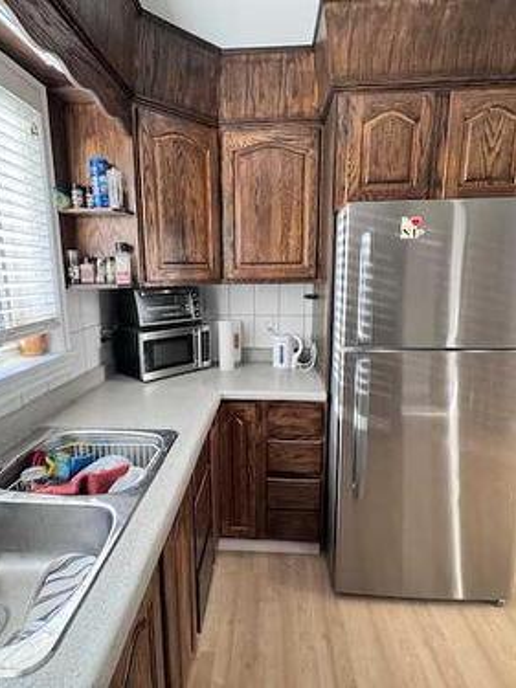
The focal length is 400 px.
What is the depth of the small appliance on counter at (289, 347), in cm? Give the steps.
Opposite edges: (287, 332), (287, 368)
Physical size ≈ 20.5 cm
Apparent size = 368 - 332 = 36 px
Distance = focal length · physical size / apparent size = 400 · 20.5 / 36 = 227.8 cm
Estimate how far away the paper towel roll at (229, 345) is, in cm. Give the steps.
Opposite edges: (226, 320), (230, 370)
Physical size ≈ 28.8 cm
Apparent size = √((230 - 226)² + (370 - 320)²) = 50 px
Distance = focal length · physical size / apparent size = 400 · 28.8 / 50 = 230.4 cm
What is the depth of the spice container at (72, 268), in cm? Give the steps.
Opposite edges: (72, 248), (74, 284)
Physical size ≈ 16.0 cm
Apparent size = √((74 - 72)² + (284 - 248)²) = 36 px
Distance = focal length · physical size / apparent size = 400 · 16.0 / 36 = 177.8 cm
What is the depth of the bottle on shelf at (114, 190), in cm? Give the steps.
Opposite edges: (113, 166), (116, 210)
Physical size ≈ 18.7 cm
Apparent size = √((116 - 113)² + (210 - 166)²) = 44 px
Distance = focal length · physical size / apparent size = 400 · 18.7 / 44 = 170.0 cm
